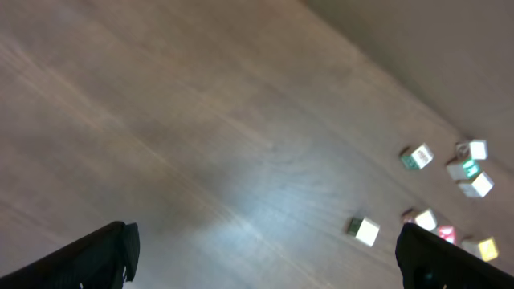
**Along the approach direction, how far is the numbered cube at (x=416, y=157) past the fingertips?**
roughly 31.5 cm

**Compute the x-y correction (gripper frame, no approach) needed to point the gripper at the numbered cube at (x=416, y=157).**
right 26.8 cm, down 14.0 cm

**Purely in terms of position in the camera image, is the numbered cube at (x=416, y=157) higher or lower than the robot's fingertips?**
higher

